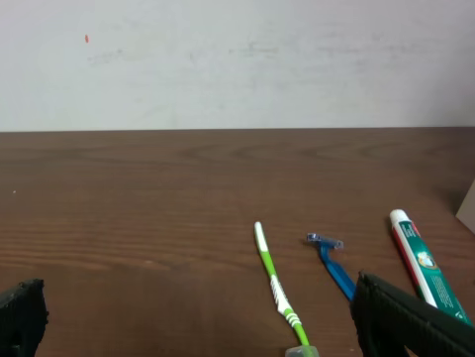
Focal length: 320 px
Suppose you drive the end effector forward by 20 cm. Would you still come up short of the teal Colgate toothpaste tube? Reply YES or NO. NO
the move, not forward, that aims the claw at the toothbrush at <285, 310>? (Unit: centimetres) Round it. right by 8 cm / down by 14 cm
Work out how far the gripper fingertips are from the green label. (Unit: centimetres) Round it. 28 cm
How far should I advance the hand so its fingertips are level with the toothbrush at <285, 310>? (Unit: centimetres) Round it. 12 cm
